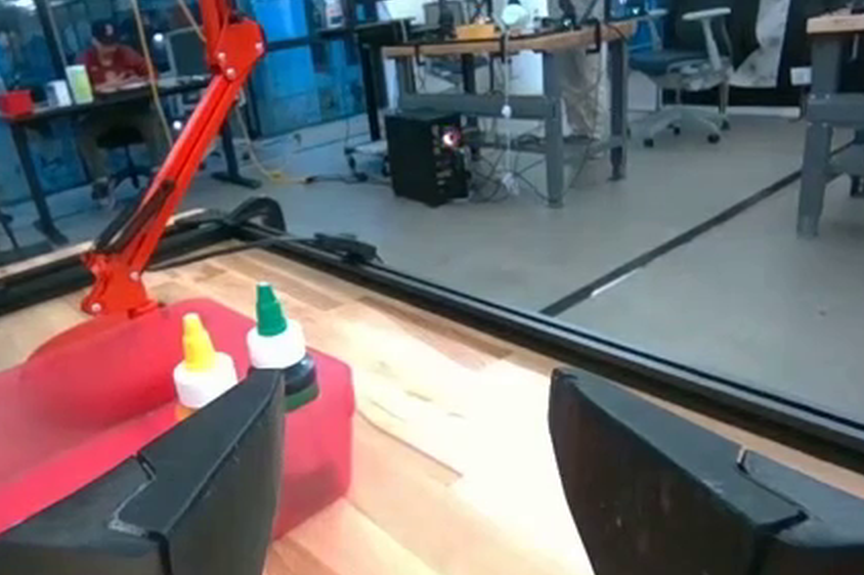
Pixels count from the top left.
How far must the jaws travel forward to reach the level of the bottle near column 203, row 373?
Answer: That'd be 17.1cm.
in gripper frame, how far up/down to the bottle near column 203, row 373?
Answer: The gripper should go 8.1cm down.
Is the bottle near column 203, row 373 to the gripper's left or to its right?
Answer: Left, judging by the image.
